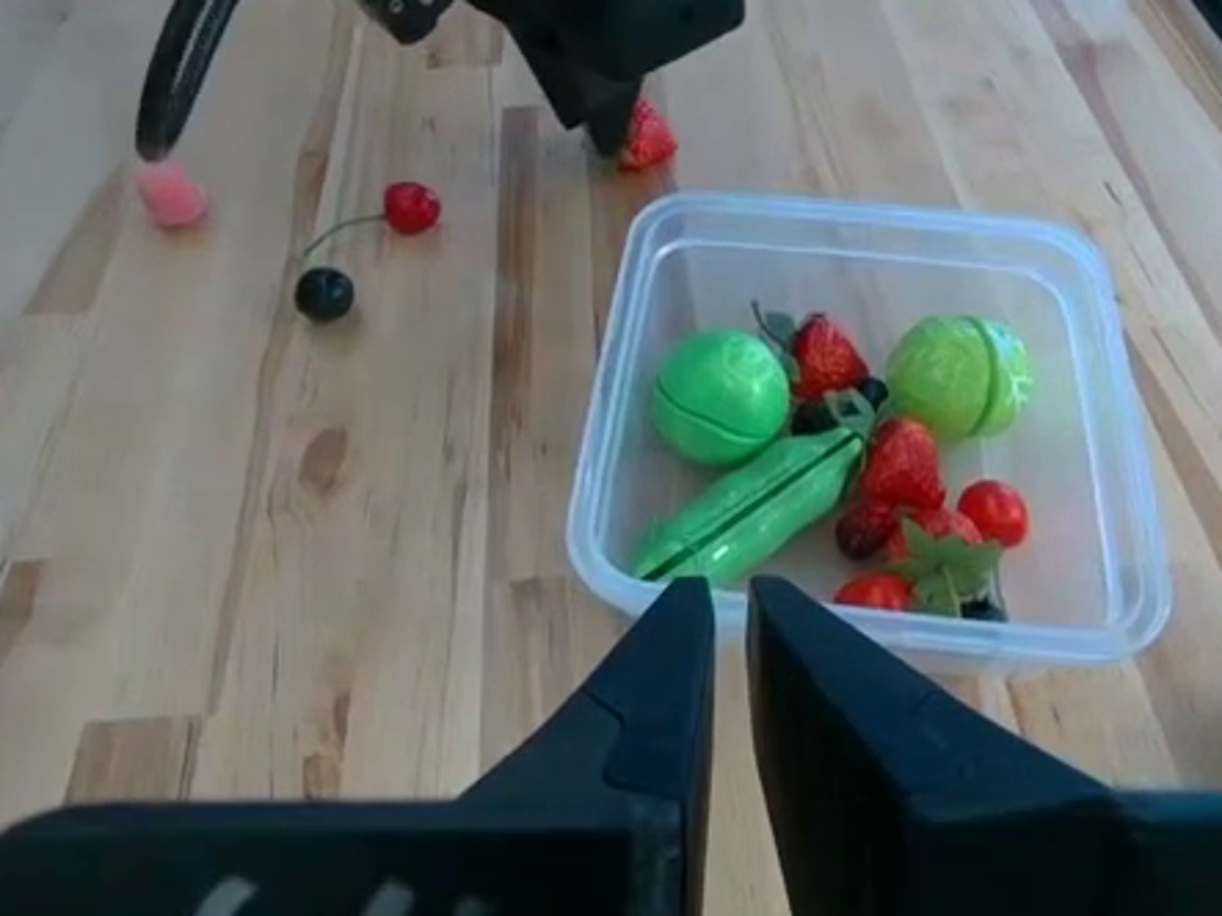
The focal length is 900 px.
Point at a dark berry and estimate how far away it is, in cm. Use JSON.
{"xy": [324, 288], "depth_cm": 39.1}
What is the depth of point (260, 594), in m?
0.324
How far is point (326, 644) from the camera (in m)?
0.314
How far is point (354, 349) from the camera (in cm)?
38.9
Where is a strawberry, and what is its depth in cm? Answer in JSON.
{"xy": [900, 473], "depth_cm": 33.3}
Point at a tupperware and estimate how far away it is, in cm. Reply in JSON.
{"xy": [870, 263], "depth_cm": 39.8}
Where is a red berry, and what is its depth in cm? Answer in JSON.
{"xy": [409, 200], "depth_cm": 42.2}
